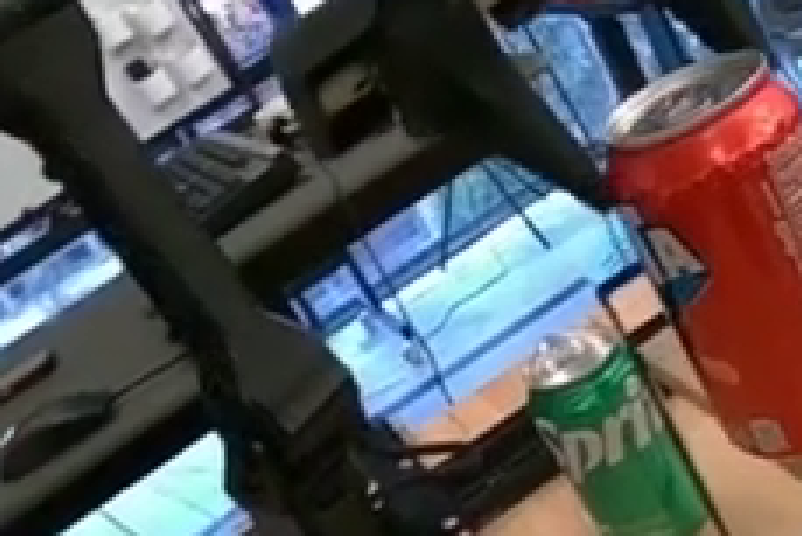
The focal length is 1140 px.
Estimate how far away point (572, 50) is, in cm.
295.7
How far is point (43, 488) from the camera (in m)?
1.018
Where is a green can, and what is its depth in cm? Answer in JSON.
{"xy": [600, 418], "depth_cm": 56.4}
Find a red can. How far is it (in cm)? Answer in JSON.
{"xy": [723, 187], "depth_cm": 32.9}
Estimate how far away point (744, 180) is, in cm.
32.8
